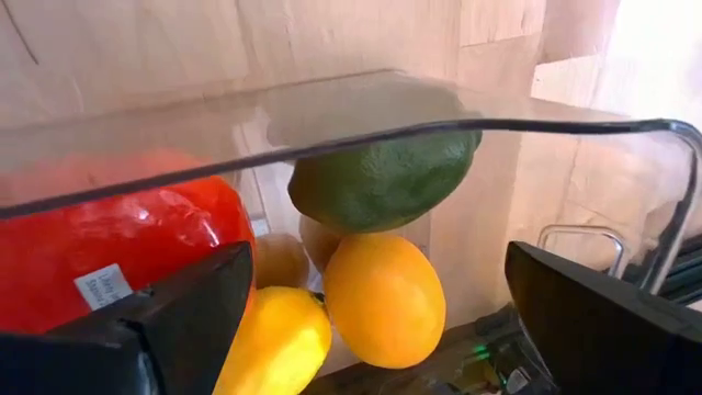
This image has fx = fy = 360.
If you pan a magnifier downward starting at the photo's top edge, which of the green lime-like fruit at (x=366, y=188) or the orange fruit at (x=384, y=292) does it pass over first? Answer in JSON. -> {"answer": "the green lime-like fruit"}
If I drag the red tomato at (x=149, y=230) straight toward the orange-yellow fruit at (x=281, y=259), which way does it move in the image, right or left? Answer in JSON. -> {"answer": "right"}
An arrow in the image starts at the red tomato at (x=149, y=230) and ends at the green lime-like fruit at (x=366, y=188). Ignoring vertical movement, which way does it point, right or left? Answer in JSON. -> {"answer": "right"}
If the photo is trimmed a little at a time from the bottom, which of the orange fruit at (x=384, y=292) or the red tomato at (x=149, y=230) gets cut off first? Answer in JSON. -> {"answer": "the orange fruit"}
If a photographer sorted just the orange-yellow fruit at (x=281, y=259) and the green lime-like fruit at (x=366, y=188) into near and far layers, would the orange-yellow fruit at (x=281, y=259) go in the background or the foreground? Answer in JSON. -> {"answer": "the background"}
